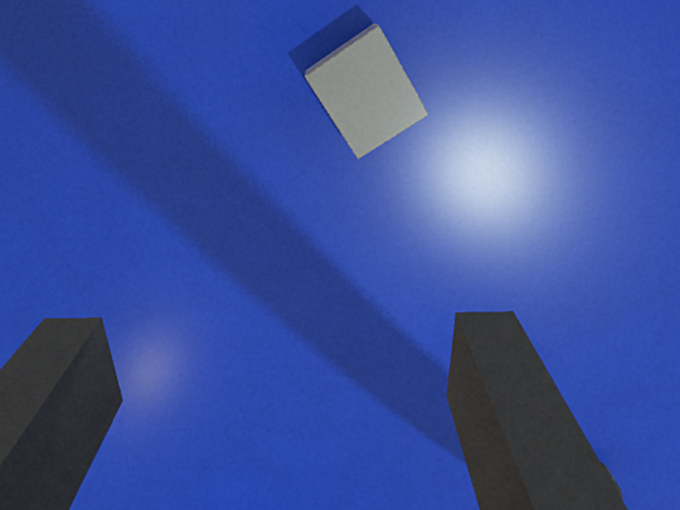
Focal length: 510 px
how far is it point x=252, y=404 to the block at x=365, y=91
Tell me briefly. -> Around 25.9 centimetres.
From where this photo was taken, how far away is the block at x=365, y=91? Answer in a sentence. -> It's roughly 27.5 centimetres from the lens.
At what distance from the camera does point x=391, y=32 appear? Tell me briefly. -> 28.8 centimetres or so.
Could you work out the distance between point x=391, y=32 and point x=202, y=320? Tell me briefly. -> approx 23.1 centimetres
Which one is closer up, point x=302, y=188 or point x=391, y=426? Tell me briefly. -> Point x=302, y=188, by the look of it.
